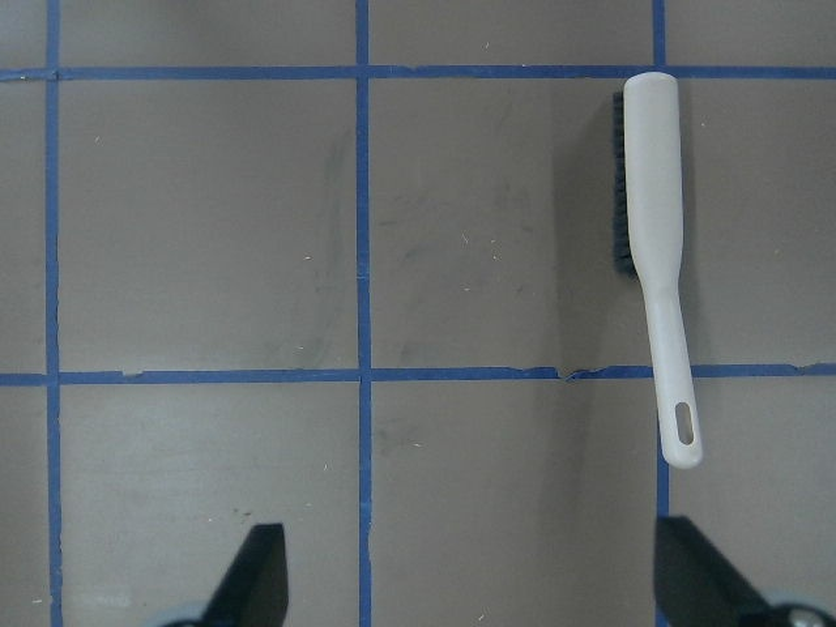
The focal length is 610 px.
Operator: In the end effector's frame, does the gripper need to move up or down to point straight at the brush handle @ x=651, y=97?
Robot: Up.
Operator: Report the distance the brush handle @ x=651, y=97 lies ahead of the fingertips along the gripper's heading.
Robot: 0.28 metres.
